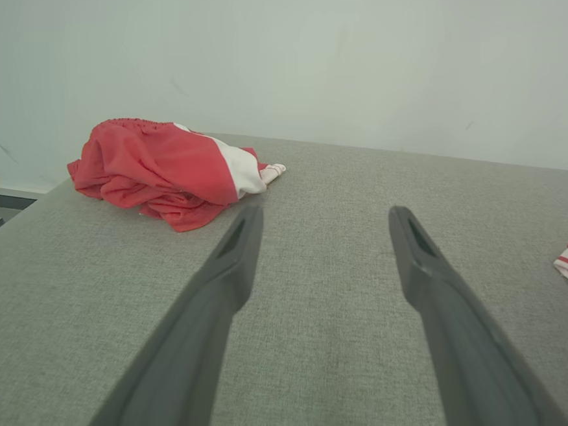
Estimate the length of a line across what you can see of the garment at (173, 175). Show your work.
Real span: about 8.8 cm
Endpoints: (159, 218), (189, 129)
Span in pixels = sqrt((189 - 159)^2 + (218 - 129)^2) = 94 px
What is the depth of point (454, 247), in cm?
27.3
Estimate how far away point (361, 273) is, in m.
0.246
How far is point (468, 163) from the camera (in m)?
0.435
